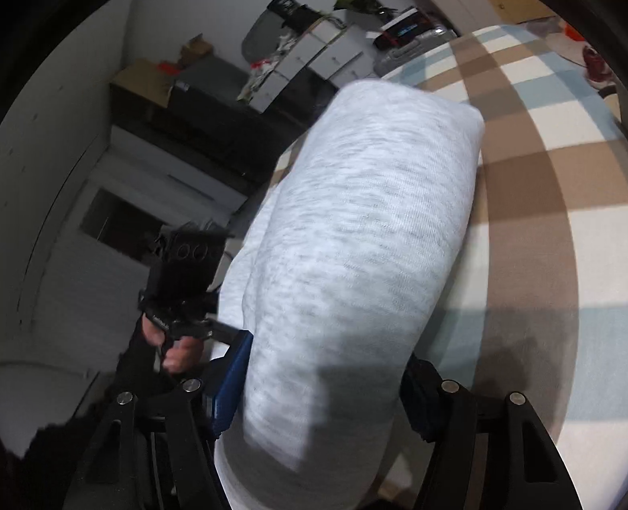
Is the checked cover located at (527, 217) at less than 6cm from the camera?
No.
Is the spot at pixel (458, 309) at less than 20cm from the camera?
Yes.
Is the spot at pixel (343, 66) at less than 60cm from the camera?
No.
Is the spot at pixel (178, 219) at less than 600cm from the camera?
Yes.
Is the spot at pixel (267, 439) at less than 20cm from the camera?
Yes.
